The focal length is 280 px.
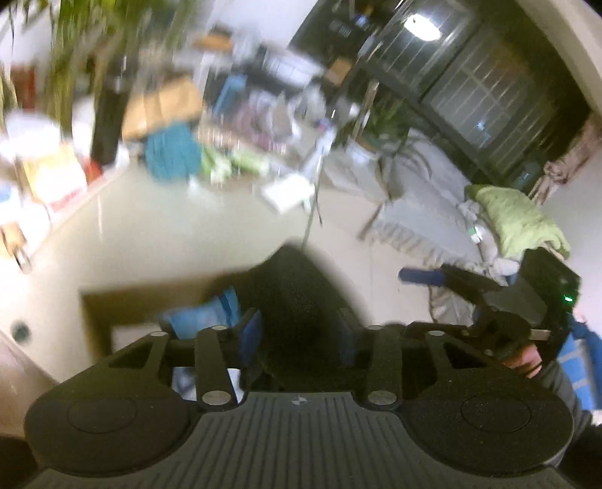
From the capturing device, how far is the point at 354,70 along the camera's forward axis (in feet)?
4.106

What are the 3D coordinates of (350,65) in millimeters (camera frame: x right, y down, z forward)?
(281, -980, 1235)

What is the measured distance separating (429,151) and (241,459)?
2148 mm

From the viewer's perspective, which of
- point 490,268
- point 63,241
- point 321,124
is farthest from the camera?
point 490,268

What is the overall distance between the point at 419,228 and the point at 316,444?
1675 millimetres

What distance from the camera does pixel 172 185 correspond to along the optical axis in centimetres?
53.7

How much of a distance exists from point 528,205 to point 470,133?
878 millimetres

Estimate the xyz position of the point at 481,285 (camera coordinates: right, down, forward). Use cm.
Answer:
(19.7, 3.9, 25.1)

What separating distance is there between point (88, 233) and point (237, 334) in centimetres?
41.6

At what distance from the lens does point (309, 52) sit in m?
1.254

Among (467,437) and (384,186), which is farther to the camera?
(384,186)

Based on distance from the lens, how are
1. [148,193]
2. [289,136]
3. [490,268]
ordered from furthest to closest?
[490,268]
[289,136]
[148,193]

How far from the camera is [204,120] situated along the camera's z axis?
752 millimetres

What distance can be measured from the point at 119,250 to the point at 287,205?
403 millimetres

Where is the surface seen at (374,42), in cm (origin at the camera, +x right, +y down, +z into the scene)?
(39.3, -105.7, 109.7)

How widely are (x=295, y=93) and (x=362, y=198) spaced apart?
75.4 cm

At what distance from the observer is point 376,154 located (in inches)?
70.20

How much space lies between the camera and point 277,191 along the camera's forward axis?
678 mm

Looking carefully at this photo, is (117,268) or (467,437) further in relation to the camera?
(117,268)

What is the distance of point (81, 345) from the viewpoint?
264 mm

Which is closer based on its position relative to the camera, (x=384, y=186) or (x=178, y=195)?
(x=178, y=195)

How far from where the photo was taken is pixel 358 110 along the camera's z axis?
621 millimetres

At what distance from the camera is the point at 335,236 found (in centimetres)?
156.6
